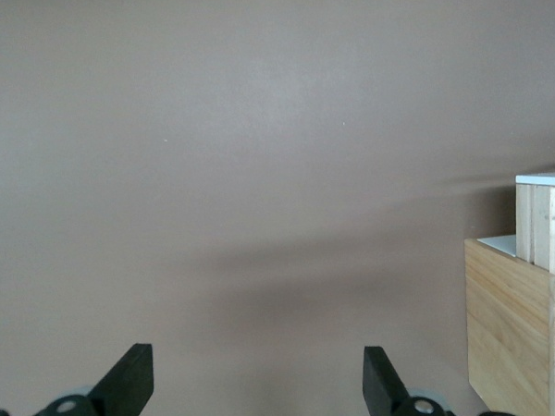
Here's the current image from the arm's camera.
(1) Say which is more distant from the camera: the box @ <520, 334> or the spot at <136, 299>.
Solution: spot at <136, 299>
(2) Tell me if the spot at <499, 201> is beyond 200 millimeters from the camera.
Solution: Yes
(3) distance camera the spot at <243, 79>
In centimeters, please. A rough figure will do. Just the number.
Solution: 55
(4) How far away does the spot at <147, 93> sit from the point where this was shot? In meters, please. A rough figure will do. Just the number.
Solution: 0.56
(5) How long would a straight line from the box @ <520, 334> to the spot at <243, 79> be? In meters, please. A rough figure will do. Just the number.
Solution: 0.52
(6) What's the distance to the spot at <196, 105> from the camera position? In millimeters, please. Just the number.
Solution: 555
